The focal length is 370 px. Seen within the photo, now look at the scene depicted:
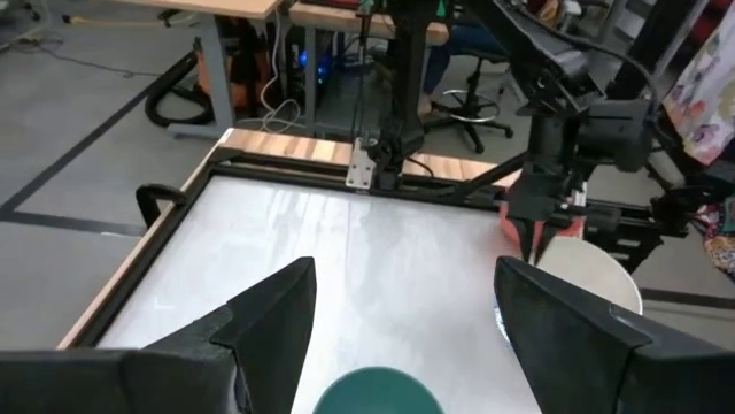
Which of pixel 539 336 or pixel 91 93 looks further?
pixel 91 93

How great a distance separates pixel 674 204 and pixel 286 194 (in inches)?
30.23

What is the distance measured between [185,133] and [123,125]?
1.108ft

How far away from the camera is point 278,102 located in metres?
2.104

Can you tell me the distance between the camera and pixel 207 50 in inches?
61.45

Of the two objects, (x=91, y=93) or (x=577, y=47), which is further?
(x=91, y=93)

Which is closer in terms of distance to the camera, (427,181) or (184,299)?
(184,299)

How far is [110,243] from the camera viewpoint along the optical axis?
1.356 metres

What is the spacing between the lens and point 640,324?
0.065 meters

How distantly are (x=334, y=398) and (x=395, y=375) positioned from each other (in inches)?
2.98

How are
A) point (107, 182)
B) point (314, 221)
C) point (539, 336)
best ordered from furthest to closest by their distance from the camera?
point (107, 182), point (314, 221), point (539, 336)

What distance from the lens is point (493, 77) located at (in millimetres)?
2905

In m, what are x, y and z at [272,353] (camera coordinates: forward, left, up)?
(0.073, 0.019, -0.028)

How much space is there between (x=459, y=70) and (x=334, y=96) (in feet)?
3.659

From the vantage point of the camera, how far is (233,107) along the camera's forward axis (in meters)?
1.764

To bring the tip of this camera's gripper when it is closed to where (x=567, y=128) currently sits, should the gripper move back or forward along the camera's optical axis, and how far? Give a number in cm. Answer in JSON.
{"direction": "forward", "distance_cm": 34.7}

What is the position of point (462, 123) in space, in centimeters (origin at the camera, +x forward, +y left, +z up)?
(224.8, -55.4, 51.7)

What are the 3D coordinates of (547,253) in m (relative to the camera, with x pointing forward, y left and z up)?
(0.536, -0.256, -0.064)

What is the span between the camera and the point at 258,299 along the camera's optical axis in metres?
0.077

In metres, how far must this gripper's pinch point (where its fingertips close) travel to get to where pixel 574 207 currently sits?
0.436

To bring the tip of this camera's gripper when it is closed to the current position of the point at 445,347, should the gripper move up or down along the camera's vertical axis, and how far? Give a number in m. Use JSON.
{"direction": "down", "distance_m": 0.187}

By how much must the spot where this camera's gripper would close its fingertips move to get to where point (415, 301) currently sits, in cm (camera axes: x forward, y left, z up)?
(49.8, -6.3, -13.2)

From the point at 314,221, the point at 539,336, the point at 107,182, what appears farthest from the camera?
the point at 107,182

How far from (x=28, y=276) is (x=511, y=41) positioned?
5.094ft

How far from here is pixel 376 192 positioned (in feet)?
2.583

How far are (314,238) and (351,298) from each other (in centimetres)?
14.4

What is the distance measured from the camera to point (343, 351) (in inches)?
20.55
